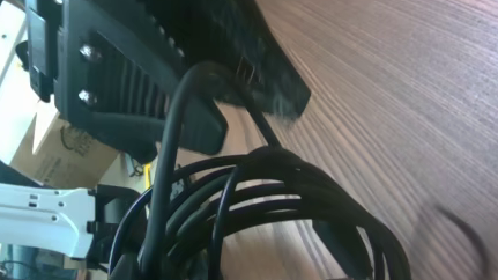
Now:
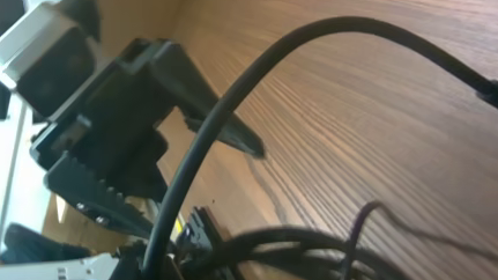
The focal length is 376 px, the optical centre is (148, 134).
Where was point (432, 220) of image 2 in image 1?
[420, 225]
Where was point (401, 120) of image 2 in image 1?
[418, 123]
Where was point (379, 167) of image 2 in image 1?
[381, 164]
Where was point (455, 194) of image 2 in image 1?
[452, 205]
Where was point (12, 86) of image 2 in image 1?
moved
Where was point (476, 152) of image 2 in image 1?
[487, 169]
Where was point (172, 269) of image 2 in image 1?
on the gripper
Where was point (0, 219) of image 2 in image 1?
out of view
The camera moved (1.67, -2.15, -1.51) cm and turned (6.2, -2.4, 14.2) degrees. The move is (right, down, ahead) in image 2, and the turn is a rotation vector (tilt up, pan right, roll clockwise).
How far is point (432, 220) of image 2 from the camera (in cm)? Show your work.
Match in image 1: (420, 225)
Lens distortion: small
Corrected for the turn = (420, 225) rotated by (-6.2, 2.4, -14.2) degrees = (472, 196)
Shift in x = 472 − 432 = 40 px
Pixels from centre = 472 − 148 = 324 px
Depth = (focal length × move right − pixels from centre × move ahead) ÷ shift = (376 × 1.67 − 324 × (-1.51)) ÷ 40 = (627.92 − (-489.24)) ÷ 40 = 1117.16 ÷ 40 = 27.9 cm
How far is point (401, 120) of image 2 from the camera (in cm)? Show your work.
Match in image 1: (418, 123)
Lens distortion: small
Corrected for the turn = (418, 123) rotated by (-6.2, 2.4, -14.2) degrees = (434, 94)
Shift in x = 434 − 401 = 33 px
Pixels from centre = 434 − 148 = 286 px
Depth = (focal length × move right − pixels from centre × move ahead) ÷ shift = (376 × 1.67 − 286 × (-1.51)) ÷ 33 = (627.92 − (-431.86)) ÷ 33 = 1059.78 ÷ 33 = 32.1 cm
